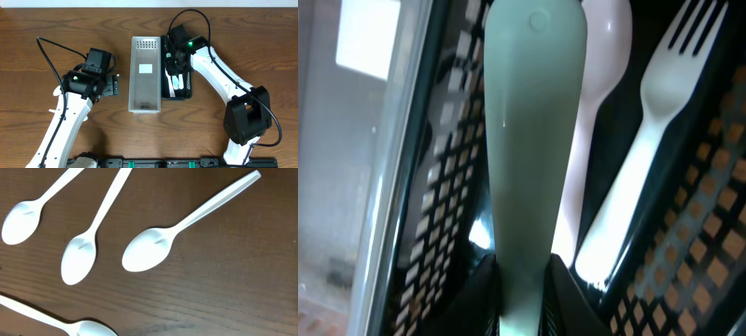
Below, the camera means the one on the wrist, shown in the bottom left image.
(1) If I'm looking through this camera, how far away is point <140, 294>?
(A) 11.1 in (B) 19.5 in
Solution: A
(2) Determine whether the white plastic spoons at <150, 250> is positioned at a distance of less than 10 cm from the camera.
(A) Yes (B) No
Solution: B
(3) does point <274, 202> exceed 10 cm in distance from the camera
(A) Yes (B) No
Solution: A
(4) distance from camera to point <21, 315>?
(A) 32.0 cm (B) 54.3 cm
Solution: A
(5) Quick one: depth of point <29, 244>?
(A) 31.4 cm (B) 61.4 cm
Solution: A
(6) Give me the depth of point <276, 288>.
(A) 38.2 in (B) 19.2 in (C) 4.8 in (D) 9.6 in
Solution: D
